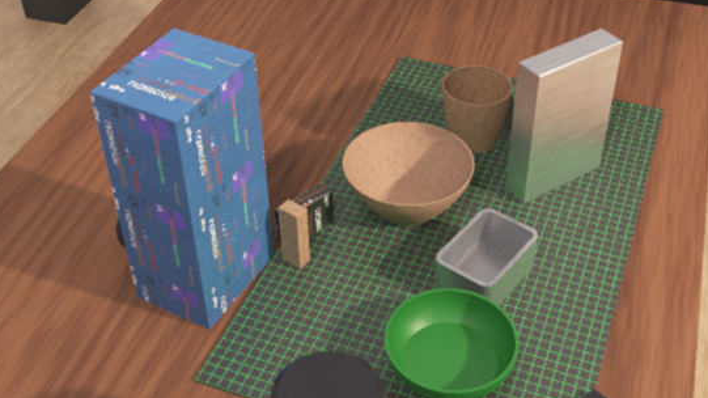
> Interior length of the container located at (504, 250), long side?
~7 cm.
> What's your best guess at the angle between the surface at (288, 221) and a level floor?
~89°.
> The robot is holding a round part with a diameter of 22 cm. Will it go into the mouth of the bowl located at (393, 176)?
No.
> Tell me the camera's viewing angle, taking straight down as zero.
~48°.
